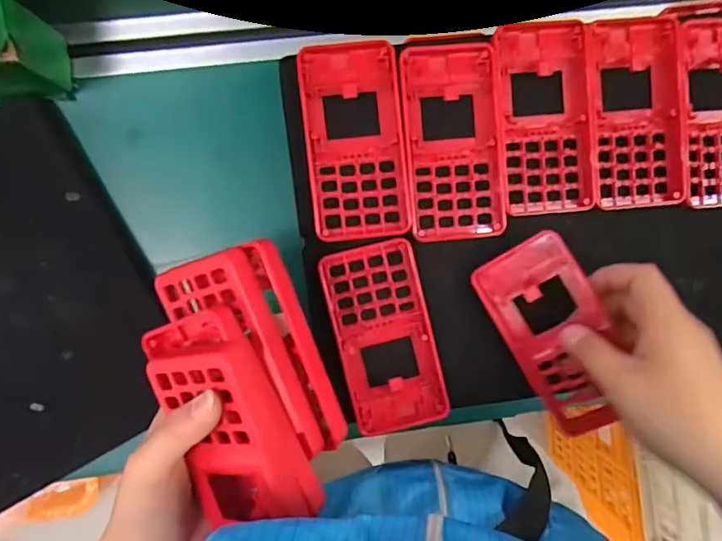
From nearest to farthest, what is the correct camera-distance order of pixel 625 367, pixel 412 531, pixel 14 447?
pixel 412 531 < pixel 625 367 < pixel 14 447

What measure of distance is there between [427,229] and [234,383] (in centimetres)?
16.6

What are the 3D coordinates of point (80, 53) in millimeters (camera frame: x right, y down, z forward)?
(-209, -162, 409)

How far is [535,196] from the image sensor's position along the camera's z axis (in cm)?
36.0

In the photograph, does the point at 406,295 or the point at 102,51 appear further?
the point at 102,51

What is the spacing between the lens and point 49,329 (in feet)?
1.291

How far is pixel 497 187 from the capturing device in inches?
13.88

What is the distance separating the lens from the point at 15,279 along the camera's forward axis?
0.391 meters

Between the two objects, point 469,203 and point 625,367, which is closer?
point 625,367

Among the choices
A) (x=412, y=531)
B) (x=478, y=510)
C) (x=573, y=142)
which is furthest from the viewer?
(x=573, y=142)

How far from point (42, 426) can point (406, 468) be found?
0.888 feet

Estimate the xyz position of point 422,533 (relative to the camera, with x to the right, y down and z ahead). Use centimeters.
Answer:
(2.8, 12.0, 24.3)

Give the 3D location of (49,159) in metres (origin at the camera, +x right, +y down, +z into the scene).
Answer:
(-0.221, -0.079, 0.393)

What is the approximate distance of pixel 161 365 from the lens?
27.7 cm

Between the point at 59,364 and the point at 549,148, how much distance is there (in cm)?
37.9

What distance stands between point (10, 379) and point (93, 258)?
0.105 meters

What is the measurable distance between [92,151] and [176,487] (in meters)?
0.262

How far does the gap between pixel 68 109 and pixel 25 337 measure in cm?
16.9

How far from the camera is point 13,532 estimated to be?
2.324 ft

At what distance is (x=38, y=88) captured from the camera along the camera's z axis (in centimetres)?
37.5

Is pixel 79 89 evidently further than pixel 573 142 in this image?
Yes

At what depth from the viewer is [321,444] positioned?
29.4cm

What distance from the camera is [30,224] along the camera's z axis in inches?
15.36
